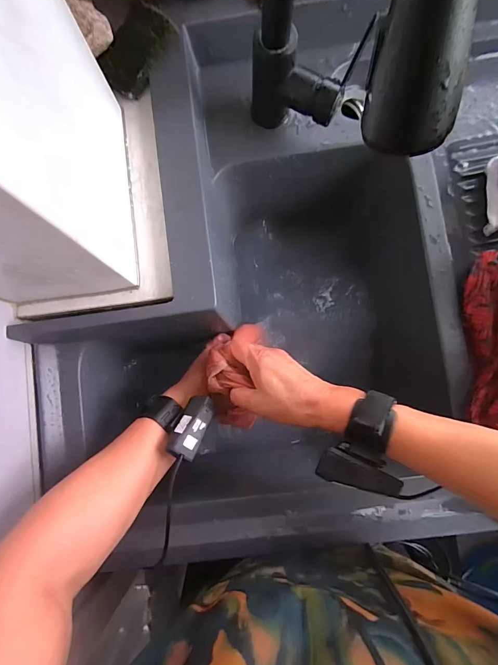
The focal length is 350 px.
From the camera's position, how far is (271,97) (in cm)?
40.9

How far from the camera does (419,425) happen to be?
287mm

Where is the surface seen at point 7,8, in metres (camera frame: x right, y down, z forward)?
(-0.137, -0.183, 0.206)

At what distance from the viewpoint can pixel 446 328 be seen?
413 millimetres

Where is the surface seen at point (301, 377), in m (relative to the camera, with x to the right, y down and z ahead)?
(0.051, 0.046, 0.348)

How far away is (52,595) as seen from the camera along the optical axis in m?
0.25

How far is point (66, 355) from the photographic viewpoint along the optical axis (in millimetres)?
423

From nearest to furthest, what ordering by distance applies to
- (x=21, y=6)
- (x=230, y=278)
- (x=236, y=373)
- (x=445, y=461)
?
(x=21, y=6), (x=445, y=461), (x=236, y=373), (x=230, y=278)

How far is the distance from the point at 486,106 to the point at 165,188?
0.42m

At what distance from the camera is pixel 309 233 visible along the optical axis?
1.977 ft

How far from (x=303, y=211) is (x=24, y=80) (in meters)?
0.43

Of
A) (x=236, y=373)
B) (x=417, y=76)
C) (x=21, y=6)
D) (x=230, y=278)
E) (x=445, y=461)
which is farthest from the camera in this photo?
(x=230, y=278)

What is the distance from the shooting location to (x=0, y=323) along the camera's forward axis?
37.1cm

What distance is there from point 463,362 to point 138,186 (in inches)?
16.55

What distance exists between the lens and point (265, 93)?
406 mm

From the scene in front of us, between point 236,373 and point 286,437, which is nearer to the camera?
point 236,373

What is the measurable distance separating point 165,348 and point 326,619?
0.40m

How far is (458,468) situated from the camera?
26.9 centimetres

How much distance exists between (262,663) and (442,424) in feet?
0.69

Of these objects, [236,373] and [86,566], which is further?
[236,373]

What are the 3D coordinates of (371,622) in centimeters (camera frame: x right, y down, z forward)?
(7.4, 17.6, 20.7)

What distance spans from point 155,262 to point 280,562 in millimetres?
349

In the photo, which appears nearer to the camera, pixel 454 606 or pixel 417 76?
pixel 417 76
